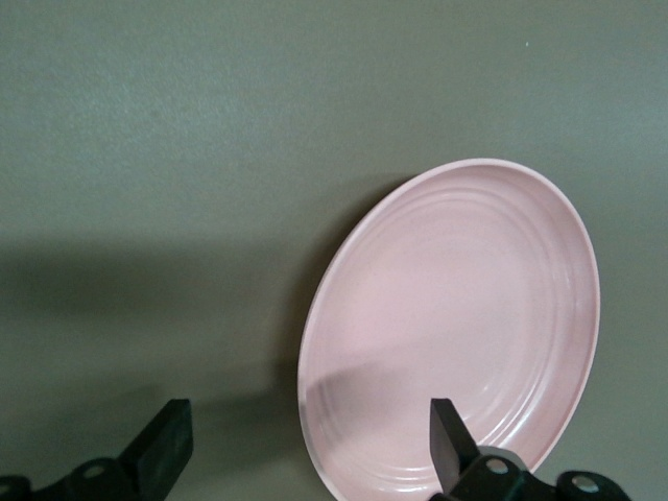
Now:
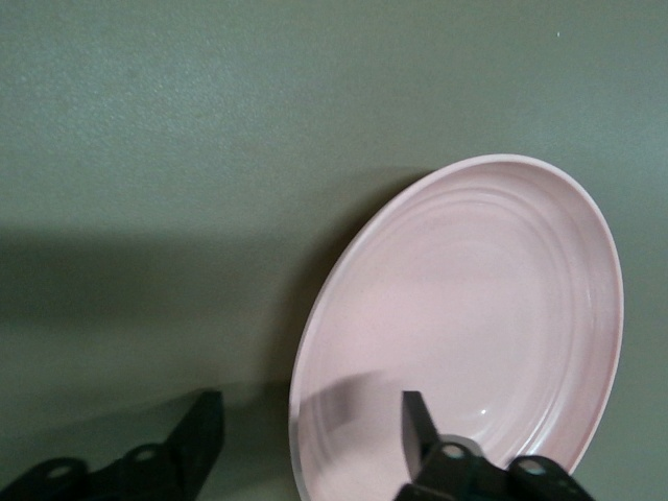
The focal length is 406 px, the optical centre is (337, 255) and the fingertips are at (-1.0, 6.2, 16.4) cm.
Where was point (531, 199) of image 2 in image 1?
[509, 196]
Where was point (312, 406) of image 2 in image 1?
[319, 389]
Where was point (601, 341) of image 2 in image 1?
[581, 320]
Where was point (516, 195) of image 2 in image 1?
[494, 193]
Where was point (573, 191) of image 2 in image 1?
[546, 189]
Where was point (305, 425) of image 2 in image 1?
[313, 407]
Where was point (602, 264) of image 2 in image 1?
[578, 251]
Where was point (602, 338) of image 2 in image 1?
[582, 317]
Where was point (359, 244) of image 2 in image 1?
[350, 244]
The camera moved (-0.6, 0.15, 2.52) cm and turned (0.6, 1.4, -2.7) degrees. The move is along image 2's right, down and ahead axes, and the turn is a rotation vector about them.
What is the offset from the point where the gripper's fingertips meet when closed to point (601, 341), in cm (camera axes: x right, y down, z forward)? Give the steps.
Same point in image 1: (581, 320)
Lens distortion: small
Corrected for the turn = (581, 320) rotated by (-0.6, -1.4, 2.7) degrees = (565, 334)
Disparity in x = 565 - 601 = -36 px
Pixels from centre = 565 - 337 = 228 px
Depth = (focal length · move right - pixels from centre · move ahead) / disparity = (406 · (-0.6) - 228 · 2.52) / (-36) = (-243.6 - 574.56) / (-36) = -818.16 / (-36) = 22.7 cm
Right of the camera ≈ 14.9 cm
Down from the camera ≈ 4.9 cm
Offset = (right, down, depth) - fingertips = (14.9, 4.9, 22.7) - (-1.0, 6.2, 16.4) = (15.9, -1.3, 6.3) cm
If I closed now, would that point be between the fingertips? no
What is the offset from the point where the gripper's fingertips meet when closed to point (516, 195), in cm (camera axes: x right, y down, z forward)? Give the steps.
Same point in image 1: (494, 193)
Lens distortion: small
Corrected for the turn = (494, 193) rotated by (-0.6, -1.4, 2.7) degrees = (485, 205)
Disparity in x = 485 - 516 = -31 px
Pixels from centre = 485 - 337 = 148 px
Depth = (focal length · move right - pixels from centre · move ahead) / disparity = (406 · (-0.6) - 148 · 2.52) / (-31) = (-243.6 - 372.96) / (-31) = -616.56 / (-31) = 19.9 cm
Right of the camera = (x - centre x) · depth / focal length = (516 - 337) · 19.9 / 406 = 8.8 cm
Down from the camera = (y - centre y) · depth / focal length = (195 - 255) · 19.9 / 406 = -2.9 cm
Offset = (right, down, depth) - fingertips = (8.8, -2.9, 19.9) - (-1.0, 6.2, 16.4) = (9.8, -9.1, 3.5) cm
If I closed now, would that point be between the fingertips? no
